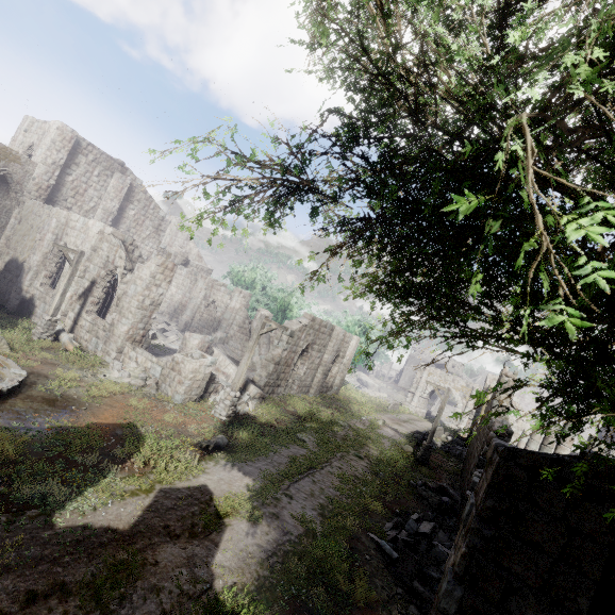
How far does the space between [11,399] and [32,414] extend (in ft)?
3.33

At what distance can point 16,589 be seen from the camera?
4845 millimetres

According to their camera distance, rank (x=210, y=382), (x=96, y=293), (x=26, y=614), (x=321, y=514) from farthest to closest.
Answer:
(x=96, y=293) > (x=210, y=382) > (x=321, y=514) > (x=26, y=614)

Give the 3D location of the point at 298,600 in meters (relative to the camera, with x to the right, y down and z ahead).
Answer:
(-0.19, 5.74, 6.73)

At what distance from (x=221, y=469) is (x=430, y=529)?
676 centimetres

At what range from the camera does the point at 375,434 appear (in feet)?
72.7

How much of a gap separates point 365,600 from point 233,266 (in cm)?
4313

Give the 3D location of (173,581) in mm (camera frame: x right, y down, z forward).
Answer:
(-2371, 4845, 6011)

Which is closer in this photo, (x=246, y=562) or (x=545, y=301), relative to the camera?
(x=545, y=301)

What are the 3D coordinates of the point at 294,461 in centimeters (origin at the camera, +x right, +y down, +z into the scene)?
(-53, 582, 1295)

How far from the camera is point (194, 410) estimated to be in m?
14.3

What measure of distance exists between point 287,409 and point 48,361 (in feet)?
40.1

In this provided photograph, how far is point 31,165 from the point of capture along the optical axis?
910 inches

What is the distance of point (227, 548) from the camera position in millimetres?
7242

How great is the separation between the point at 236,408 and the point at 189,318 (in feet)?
63.4

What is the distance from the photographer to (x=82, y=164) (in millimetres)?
25929

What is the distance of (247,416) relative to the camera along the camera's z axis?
1605 cm

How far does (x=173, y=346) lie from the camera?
25.0 metres

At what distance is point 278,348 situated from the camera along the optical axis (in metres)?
21.0

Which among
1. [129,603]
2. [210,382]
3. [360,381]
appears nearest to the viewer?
[129,603]

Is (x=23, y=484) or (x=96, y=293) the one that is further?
(x=96, y=293)

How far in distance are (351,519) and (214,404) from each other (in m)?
8.11

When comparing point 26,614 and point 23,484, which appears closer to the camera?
point 26,614
